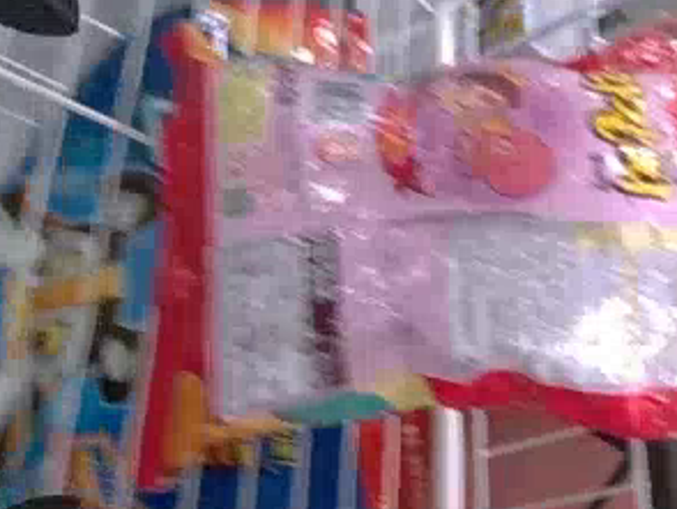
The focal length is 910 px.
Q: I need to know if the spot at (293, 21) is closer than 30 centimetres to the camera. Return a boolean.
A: false
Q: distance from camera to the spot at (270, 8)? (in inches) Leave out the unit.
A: 18.1
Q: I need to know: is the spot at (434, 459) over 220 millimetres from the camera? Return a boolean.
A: true
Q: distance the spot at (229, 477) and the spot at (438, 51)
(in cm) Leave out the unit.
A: 26.8
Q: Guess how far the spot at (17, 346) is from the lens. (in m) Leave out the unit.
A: 0.440
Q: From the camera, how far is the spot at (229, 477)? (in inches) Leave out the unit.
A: 15.3
